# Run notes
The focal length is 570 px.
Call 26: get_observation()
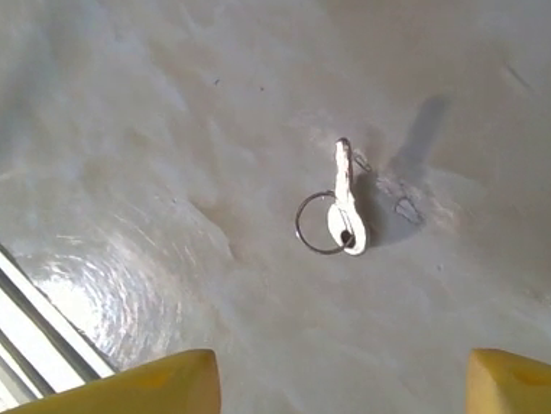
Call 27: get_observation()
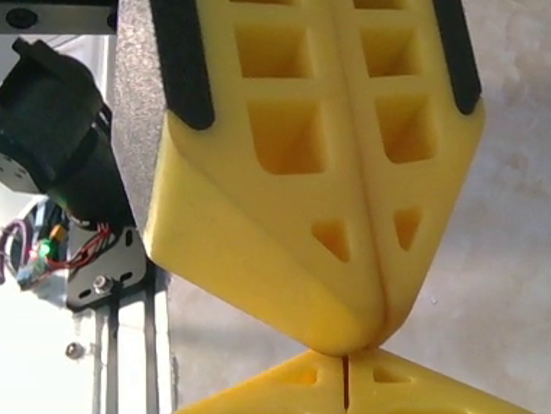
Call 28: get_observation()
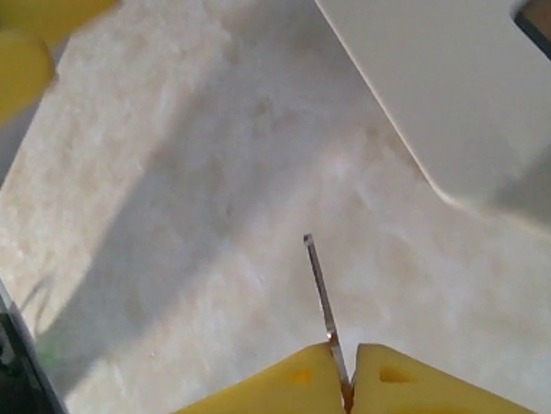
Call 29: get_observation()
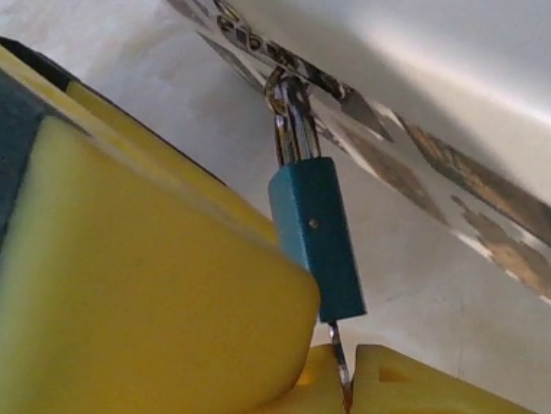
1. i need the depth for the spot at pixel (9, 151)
The camera's distance to the spot at pixel (9, 151) comes out to 50 mm.
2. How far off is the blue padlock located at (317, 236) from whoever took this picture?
From the lens, the blue padlock located at (317, 236) is about 93 mm away.
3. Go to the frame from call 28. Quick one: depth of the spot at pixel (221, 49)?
The camera is separated from the spot at pixel (221, 49) by 412 mm.
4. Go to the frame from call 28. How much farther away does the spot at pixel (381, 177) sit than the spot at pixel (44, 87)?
With the spot at pixel (44, 87) set to zero depth, the spot at pixel (381, 177) sits at 105 mm.
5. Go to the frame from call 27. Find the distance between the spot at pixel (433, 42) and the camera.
The z-distance from the camera to the spot at pixel (433, 42) is 86 mm.
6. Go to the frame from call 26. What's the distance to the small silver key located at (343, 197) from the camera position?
The small silver key located at (343, 197) lies at roughly 139 mm from the camera.
